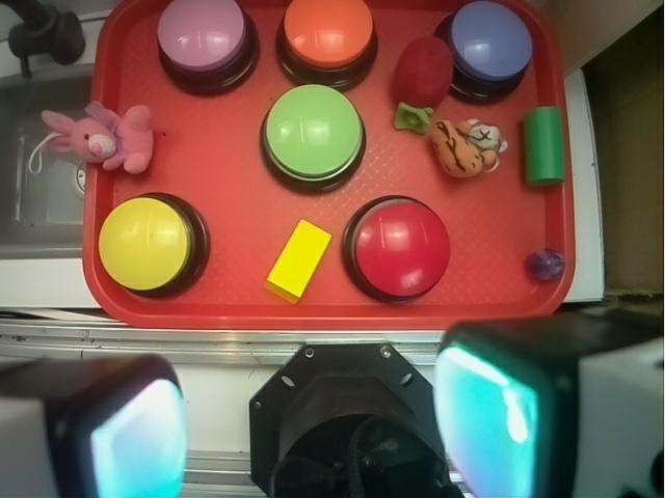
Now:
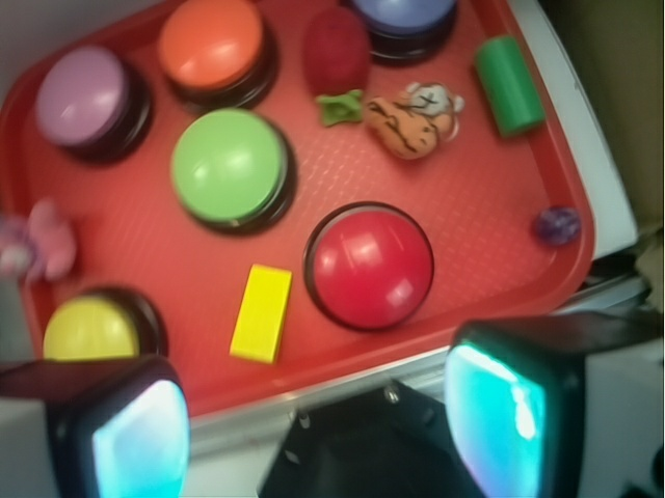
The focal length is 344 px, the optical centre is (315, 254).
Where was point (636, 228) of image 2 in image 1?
[604, 290]
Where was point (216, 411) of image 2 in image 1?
[233, 329]
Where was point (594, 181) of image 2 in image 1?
[583, 241]
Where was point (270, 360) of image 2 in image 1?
[298, 298]
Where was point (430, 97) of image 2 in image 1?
[487, 133]
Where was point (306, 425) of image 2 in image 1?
[309, 355]
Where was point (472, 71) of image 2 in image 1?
[519, 125]
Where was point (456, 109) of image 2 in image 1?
[500, 150]
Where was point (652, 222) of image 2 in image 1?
[619, 288]
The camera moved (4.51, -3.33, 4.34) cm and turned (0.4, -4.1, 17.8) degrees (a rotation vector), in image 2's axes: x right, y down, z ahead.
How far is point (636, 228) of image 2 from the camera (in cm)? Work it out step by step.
In image 1: (604, 290)
Lens distortion: too large to triangulate
Estimated depth ≈ 23.3 cm
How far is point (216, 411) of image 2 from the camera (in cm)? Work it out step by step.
In image 1: (233, 329)
Lens distortion: small
Corrected for the turn = (233, 329) rotated by (-0.4, 4.1, -17.8) degrees = (285, 348)
Shift in x = 285 - 216 = 69 px
Pixels from centre = 285 - 315 = -30 px
Depth = (focal length · move right - pixels from centre · move ahead) / shift = (344 · 4.51 - (-30) · 4.34) / 69 = (1551.44 - (-130.2)) / 69 = 1681.64 / 69 = 24.4 cm
